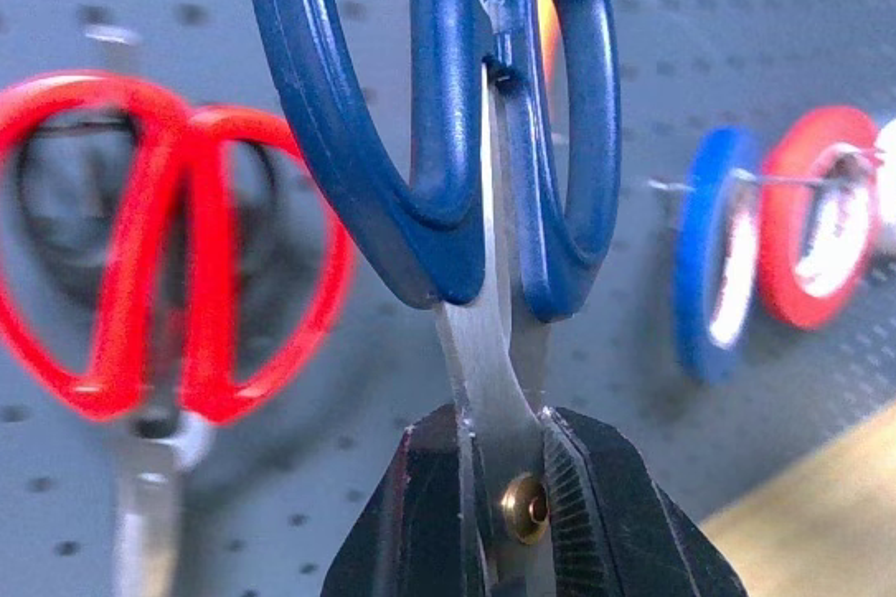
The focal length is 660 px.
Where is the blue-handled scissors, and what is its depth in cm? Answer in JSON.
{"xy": [514, 558], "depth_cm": 9.5}
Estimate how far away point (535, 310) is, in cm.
10.3
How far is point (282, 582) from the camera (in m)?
0.269
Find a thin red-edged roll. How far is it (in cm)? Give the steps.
Pixel: (817, 239)
Endpoints: (818, 108), (818, 325)
Span in the image = 325 − 108 = 217 px
Actual span ≈ 12.7 cm
Depth = focal length × actual span ÷ span in the image = 660 × 12.7 ÷ 217 = 38.6 cm
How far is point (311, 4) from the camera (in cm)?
7.1
